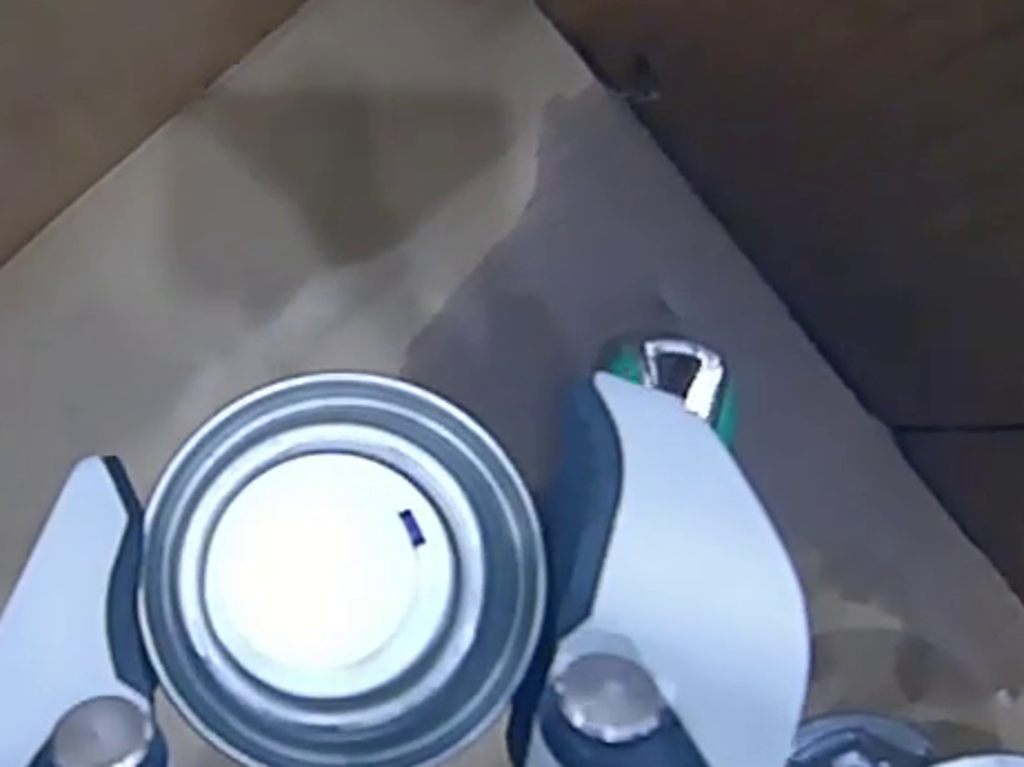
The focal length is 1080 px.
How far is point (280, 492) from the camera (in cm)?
10.6
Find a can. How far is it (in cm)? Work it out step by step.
Pixel: (343, 554)
Edges: (141, 581), (543, 581)
Size in pixels = 543 - 141 = 402 px
Actual size ≈ 3.9 cm
Distance from the camera = focal length * actual size / size in pixels = 1080 * 3.9 / 402 = 10.5 cm
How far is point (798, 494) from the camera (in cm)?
21.9
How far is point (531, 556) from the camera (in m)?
0.102
